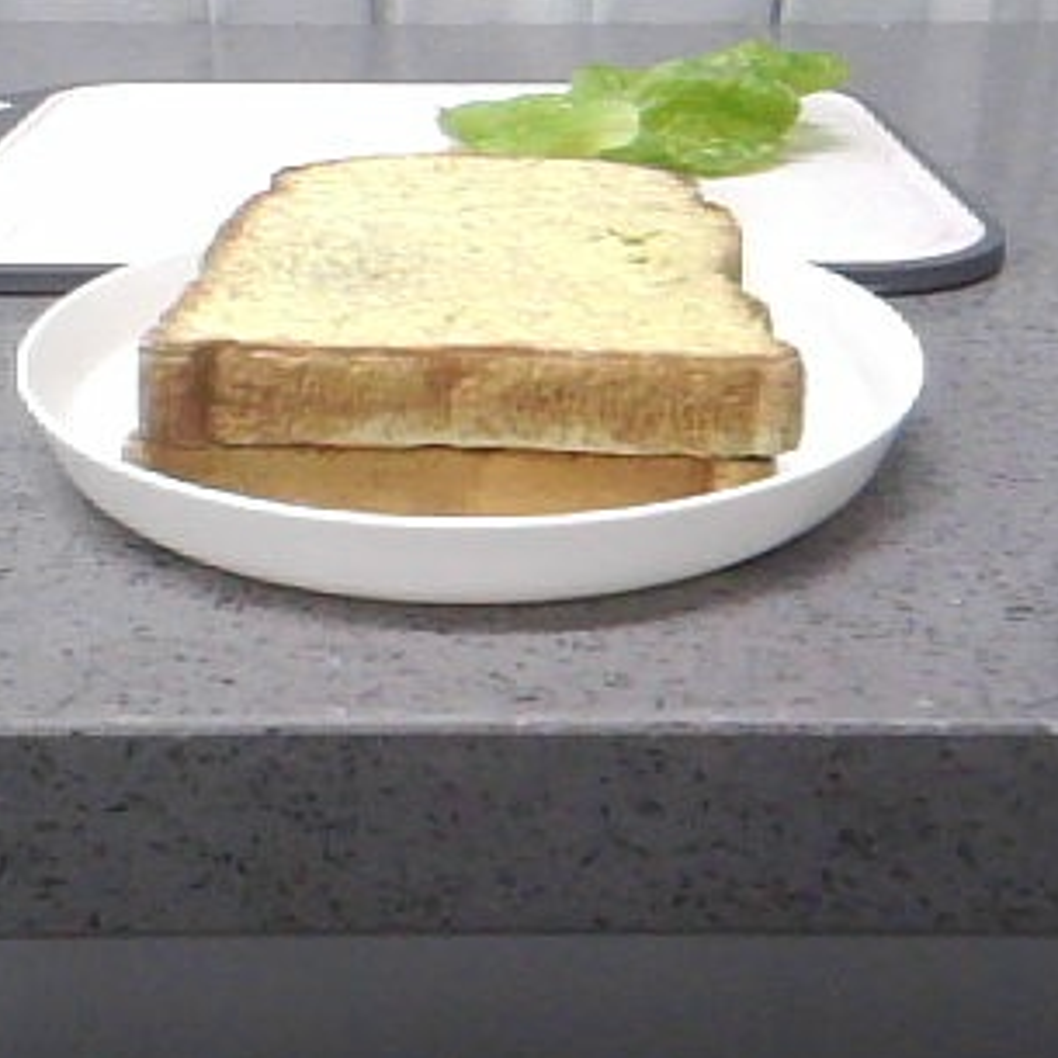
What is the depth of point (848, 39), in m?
0.846
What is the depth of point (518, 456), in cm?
29.9
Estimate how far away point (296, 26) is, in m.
0.845
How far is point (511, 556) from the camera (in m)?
0.275
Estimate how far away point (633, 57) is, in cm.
84.3
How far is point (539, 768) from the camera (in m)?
0.261
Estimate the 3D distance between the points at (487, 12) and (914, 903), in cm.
65.7
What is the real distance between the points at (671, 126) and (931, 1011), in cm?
32.1
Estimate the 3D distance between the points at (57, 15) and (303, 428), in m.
0.618
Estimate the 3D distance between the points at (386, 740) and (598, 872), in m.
0.040
